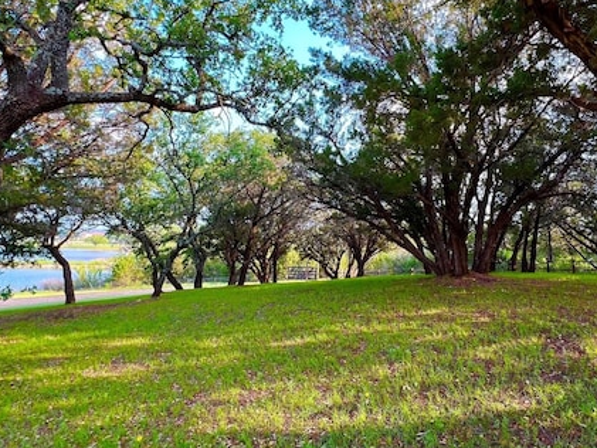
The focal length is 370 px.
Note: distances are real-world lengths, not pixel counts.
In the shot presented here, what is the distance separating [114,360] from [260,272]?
18208 mm

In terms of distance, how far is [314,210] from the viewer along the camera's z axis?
16973mm

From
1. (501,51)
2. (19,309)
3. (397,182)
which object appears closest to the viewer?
(501,51)

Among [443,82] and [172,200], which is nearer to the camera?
[443,82]

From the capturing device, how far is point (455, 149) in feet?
25.0

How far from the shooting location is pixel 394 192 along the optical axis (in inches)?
325

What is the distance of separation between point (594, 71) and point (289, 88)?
4.71 m

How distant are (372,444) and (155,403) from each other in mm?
2121

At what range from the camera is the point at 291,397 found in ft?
10.7

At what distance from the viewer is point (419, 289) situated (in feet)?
28.5

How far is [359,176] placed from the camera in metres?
8.70

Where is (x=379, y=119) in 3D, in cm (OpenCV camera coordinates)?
(175, -221, 756)

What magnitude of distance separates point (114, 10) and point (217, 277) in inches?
958

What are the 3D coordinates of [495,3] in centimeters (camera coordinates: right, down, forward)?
(287, -320, 487)

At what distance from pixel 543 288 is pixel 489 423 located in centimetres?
668

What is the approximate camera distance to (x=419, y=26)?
8.59 metres

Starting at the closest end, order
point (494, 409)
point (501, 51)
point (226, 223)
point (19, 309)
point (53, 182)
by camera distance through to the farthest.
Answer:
1. point (494, 409)
2. point (501, 51)
3. point (53, 182)
4. point (19, 309)
5. point (226, 223)

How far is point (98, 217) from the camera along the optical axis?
13.6m

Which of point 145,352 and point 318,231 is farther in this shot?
point 318,231

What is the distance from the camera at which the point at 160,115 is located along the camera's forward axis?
1227 centimetres

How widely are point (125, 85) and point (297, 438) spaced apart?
7.10m

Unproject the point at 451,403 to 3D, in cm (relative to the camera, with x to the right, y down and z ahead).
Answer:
(119, 138, 273)
